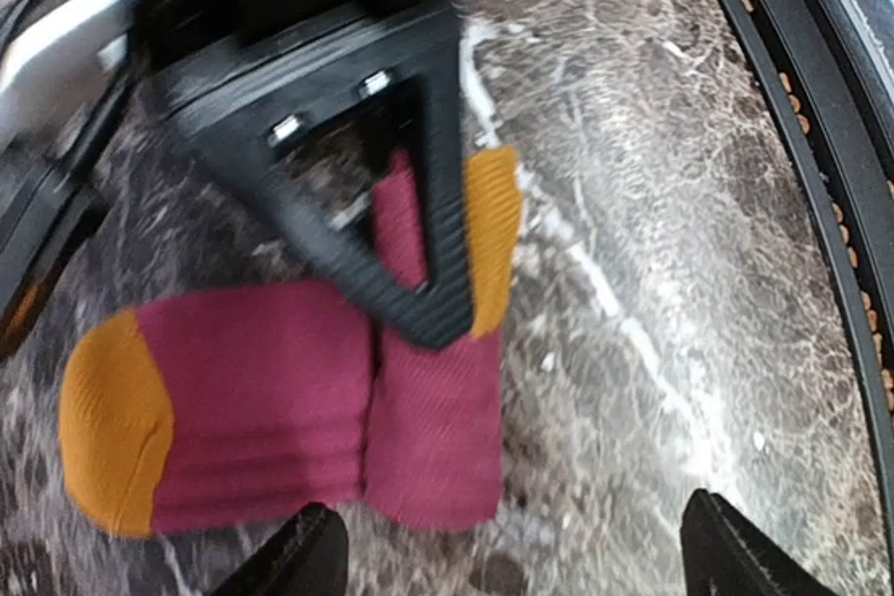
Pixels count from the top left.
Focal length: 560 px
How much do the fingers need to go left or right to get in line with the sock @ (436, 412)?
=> Left 1.9cm
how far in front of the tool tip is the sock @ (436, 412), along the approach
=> Around 3.9cm
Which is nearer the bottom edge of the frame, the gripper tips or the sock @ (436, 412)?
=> The gripper tips
